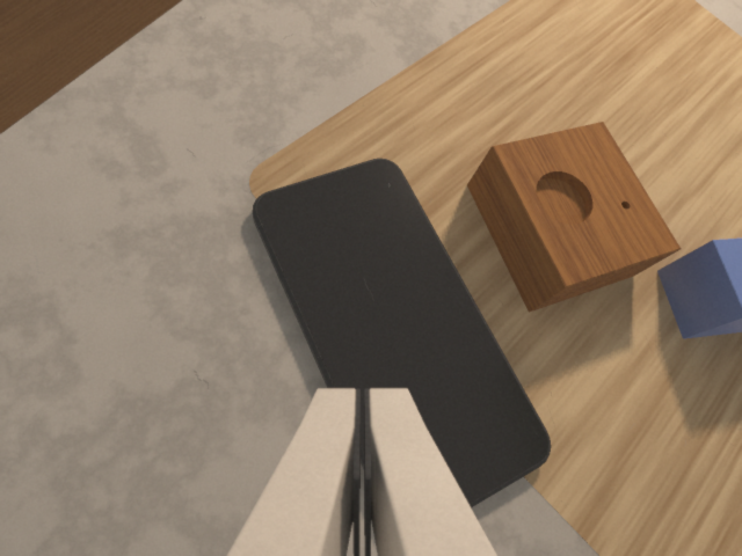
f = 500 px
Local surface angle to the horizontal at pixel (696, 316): 90°
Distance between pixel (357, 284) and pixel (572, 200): 10.5 centimetres
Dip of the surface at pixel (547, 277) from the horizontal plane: 90°
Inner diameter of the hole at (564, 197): 2.7 centimetres
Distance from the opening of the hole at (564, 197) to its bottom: 0.6 centimetres
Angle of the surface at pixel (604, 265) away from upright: 89°
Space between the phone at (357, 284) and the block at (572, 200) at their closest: 2.5 centimetres
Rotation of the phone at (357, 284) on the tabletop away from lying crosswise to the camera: 64°
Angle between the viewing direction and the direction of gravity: 24°
